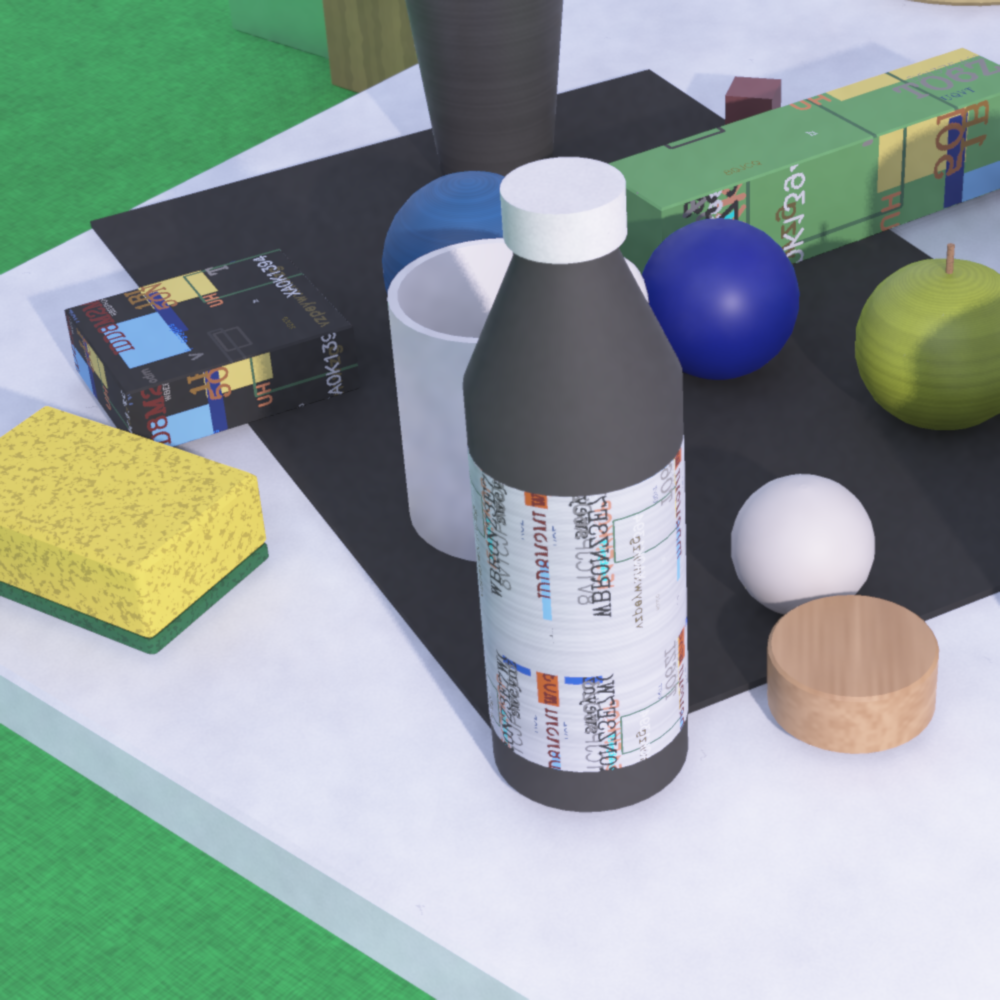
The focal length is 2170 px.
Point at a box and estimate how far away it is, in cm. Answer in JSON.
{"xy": [829, 161], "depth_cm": 82.5}
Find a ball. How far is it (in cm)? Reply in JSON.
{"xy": [801, 542], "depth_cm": 63.3}
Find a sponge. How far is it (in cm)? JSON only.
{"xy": [121, 529], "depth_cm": 66.8}
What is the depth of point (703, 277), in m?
0.739
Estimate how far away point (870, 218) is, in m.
0.851
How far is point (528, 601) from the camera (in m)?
0.559
